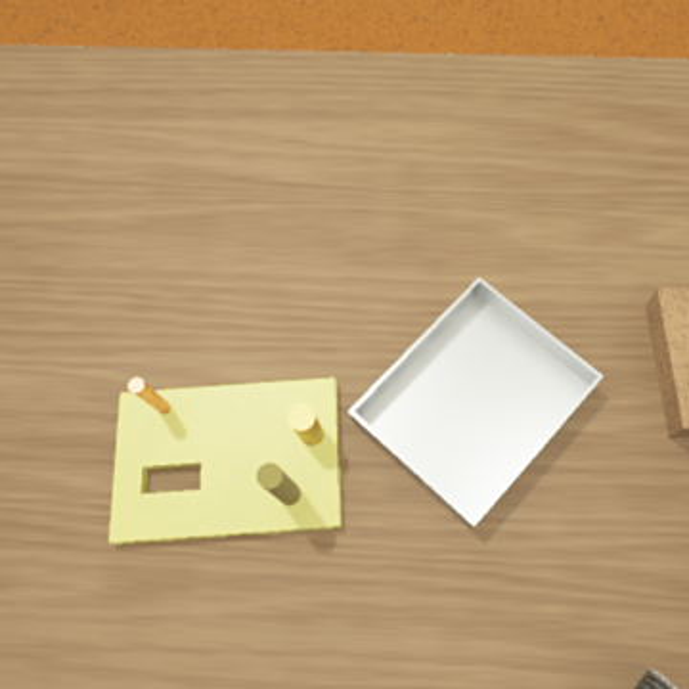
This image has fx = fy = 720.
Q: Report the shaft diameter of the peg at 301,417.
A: about 1.4 centimeters
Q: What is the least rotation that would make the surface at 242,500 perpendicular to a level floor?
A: about 90 deg
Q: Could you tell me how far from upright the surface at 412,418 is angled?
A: about 90 deg
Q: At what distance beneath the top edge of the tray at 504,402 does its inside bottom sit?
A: about 2.0 centimeters
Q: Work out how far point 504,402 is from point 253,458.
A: about 14.5 centimeters
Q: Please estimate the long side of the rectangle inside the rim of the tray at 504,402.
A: about 10.7 centimeters
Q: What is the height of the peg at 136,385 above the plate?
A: about 4.3 centimeters
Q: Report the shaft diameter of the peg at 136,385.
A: about 0.8 centimeters
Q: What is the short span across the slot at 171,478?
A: about 1.5 centimeters
